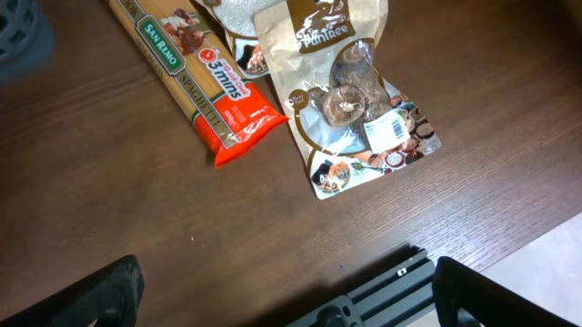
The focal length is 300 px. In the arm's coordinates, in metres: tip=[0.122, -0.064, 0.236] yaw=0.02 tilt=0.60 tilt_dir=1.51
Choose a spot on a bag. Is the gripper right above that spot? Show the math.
Bag: at (362, 131)
Going straight down, the gripper lands at: (276, 230)
Gap right in the image ≈ 0.098 m
Gap up in the image ≈ 0.116 m
Image right, in the arm's axes = (cos(yaw), sin(yaw)) = (cos(0.02), sin(0.02)) = (1.000, 0.020)
Image up, in the arm's axes = (-sin(yaw), cos(yaw)) = (-0.020, 1.000)
Move = gap right × image right + gap up × image up = 0.098 × (1.000, 0.020) + 0.116 × (-0.020, 1.000) = (0.096, 0.118) m
New position = tip + move = (0.122, -0.064) + (0.096, 0.118) = (0.218, 0.054) m
Distance to move = √(0.096² + 0.118²) = 0.152 m
Lined up (within 0.02 m)? 0.152 ≥ 0.02, so no
